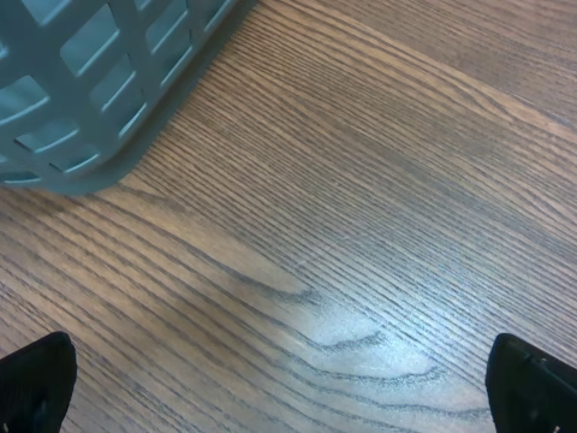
Prompt: the 3d offset from hand to the basket @ (46,107) in hand frame
Report lengths in cm. Just the number. Count right and down and forward as positive.
Response: -7, -5, 5

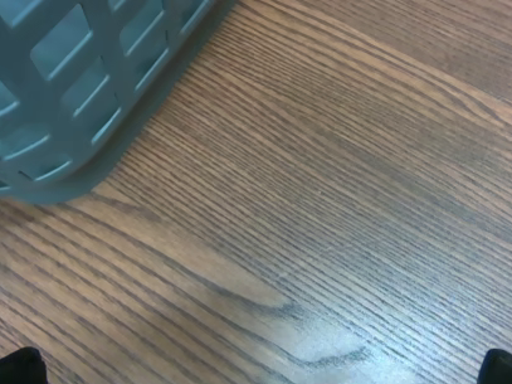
Prompt: the 3d offset from hand to the basket @ (9,88) in hand frame
Report lengths in cm. Just the number. Count right and down and forward as positive.
Response: -7, -6, 5

